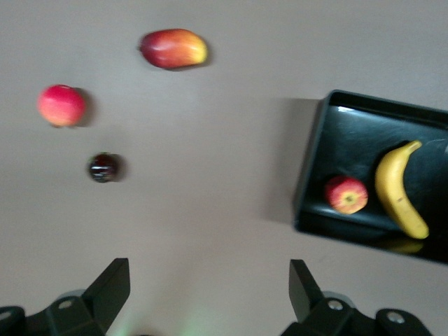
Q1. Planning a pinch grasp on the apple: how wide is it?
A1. ~7.3 centimetres.

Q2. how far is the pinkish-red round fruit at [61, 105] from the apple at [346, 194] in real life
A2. ~54.9 centimetres.

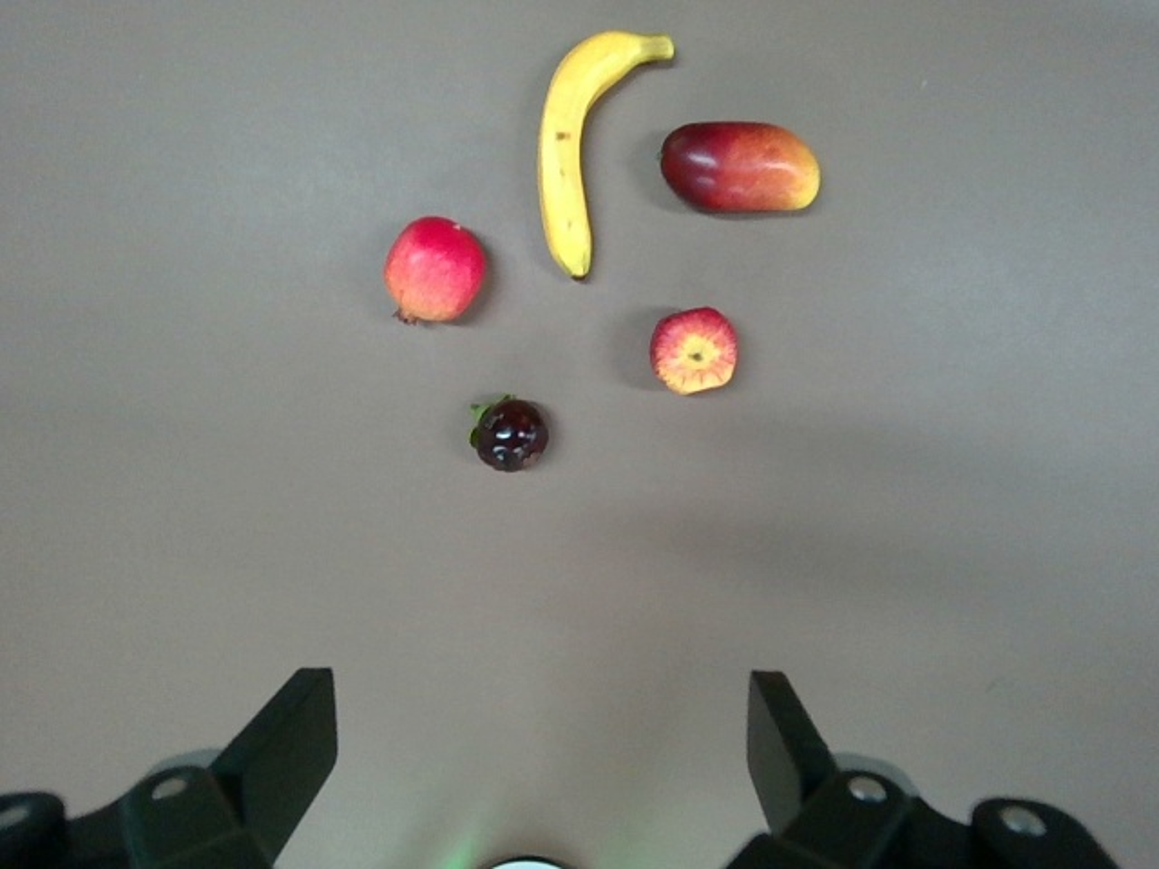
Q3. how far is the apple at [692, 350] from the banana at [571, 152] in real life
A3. ~17.7 centimetres.

